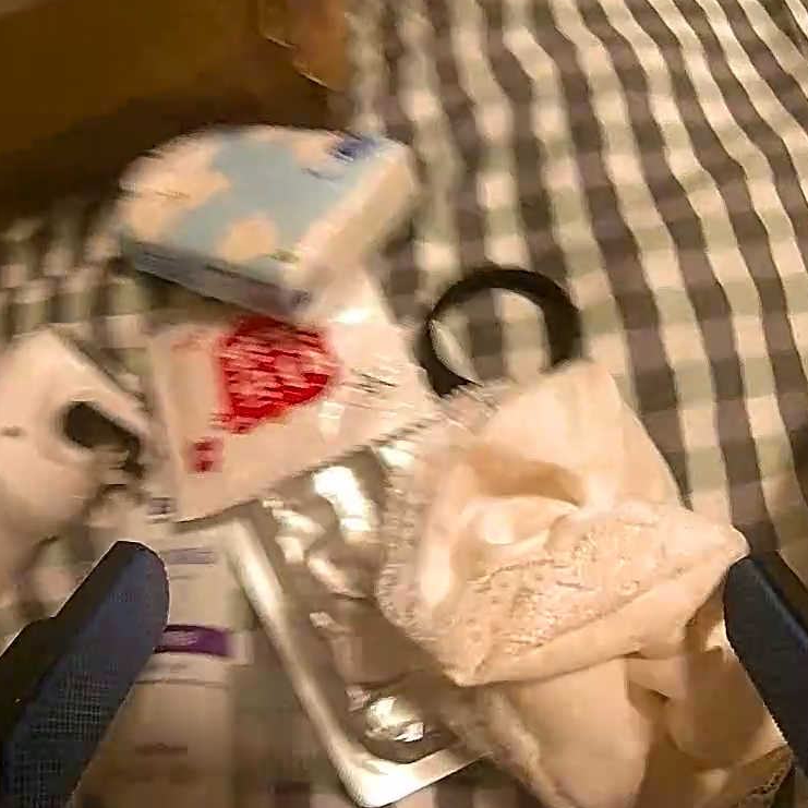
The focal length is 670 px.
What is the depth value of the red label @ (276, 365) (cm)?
~15.6 cm.
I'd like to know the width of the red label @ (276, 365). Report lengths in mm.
~28 mm.
